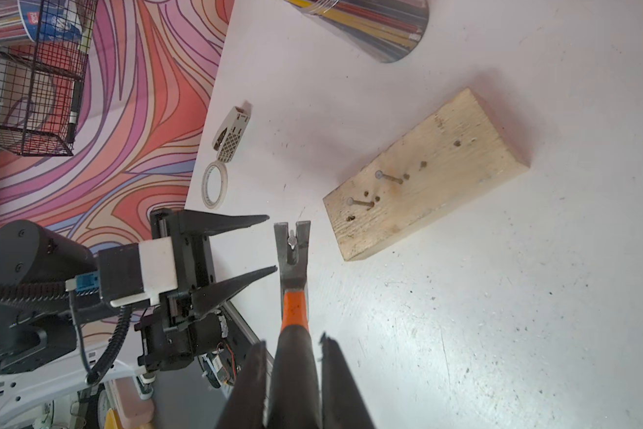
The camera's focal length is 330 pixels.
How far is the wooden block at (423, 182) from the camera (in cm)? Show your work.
Real size ≈ 19.9 cm
Edge pixels: (339, 246), (496, 129)
Size in pixels = √((496 - 339)² + (246 - 129)²) = 196 px
Depth = focal length · real size / size in pixels = 330 · 19.9 / 196 = 33.5 cm
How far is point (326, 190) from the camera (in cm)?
47.2
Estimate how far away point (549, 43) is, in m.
0.29
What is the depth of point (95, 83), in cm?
63.4
